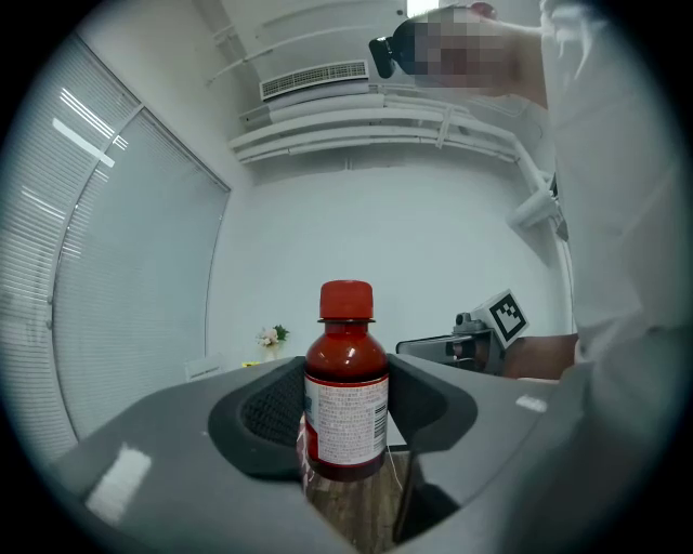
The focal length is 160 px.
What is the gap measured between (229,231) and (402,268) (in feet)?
5.21

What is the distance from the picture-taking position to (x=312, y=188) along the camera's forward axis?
4.918 feet

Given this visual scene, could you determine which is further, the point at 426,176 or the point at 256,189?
the point at 256,189

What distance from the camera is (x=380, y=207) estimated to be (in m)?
1.37

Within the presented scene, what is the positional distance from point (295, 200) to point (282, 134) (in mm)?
678

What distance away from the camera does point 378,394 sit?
8.8cm

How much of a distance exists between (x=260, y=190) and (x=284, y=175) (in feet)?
1.04

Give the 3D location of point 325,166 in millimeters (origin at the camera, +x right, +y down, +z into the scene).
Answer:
(-235, -1188, 1557)

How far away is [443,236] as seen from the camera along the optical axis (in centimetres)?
125.5

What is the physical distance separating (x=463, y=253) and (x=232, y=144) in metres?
2.34

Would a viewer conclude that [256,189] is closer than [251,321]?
No

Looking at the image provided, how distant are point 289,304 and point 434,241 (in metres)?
1.31

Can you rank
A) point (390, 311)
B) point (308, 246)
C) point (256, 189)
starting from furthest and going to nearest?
1. point (256, 189)
2. point (308, 246)
3. point (390, 311)

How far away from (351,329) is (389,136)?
176.9 centimetres

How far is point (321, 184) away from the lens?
150.2 centimetres

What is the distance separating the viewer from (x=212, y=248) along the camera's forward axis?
1151mm

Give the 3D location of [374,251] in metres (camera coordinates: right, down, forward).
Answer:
(0.216, -0.197, 1.291)

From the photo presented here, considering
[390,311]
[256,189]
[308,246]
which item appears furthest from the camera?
[256,189]

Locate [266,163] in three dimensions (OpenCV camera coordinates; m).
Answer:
(-1.010, -1.415, 1.695)

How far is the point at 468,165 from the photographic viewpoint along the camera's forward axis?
1.40 meters

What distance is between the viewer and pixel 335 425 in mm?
80

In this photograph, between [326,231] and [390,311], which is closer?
[390,311]

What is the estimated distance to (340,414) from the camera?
0.266ft
